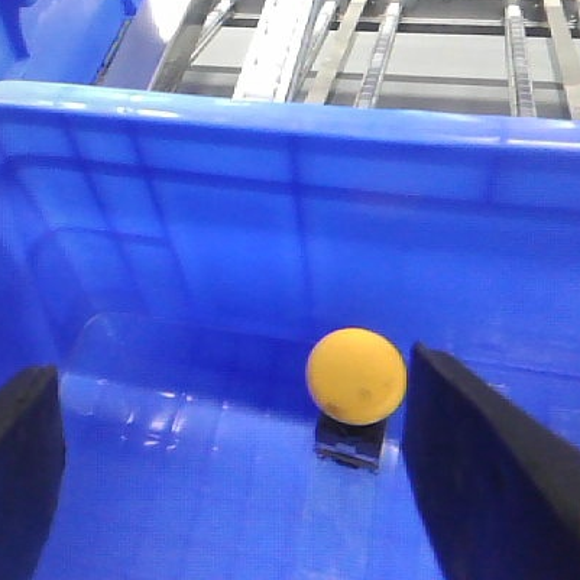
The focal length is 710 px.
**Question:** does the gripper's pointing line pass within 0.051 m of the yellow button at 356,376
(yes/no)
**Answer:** no

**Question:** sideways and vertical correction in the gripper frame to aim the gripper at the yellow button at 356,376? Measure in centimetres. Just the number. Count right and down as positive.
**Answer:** [5.1, 8.3]

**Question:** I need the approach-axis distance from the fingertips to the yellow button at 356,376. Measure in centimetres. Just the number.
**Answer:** 13.6

